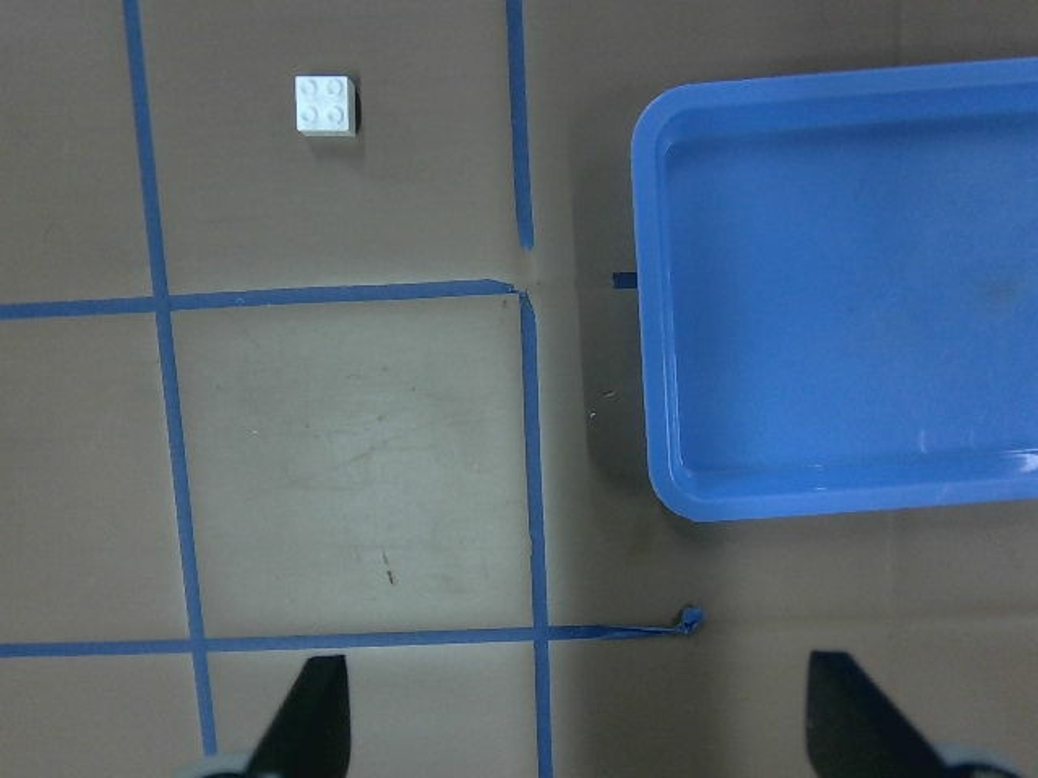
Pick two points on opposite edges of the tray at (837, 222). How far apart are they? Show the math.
True size ≈ 26.6 cm
Opposite edges: (831, 74), (858, 509)
Apparent size = sqrt((858 - 831)^2 + (509 - 74)^2) = 436 px
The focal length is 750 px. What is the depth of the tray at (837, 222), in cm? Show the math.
Distance from the camera = focal length * true size / apparent size = 750 * 26.6 / 436 = 45.8 cm
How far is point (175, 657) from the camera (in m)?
0.529
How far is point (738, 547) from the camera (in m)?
0.510
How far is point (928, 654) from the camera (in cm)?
51.7
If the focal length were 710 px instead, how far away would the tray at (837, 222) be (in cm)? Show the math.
Distance from the camera = focal length * true size / apparent size = 710 * 26.6 / 436 = 43.3 cm
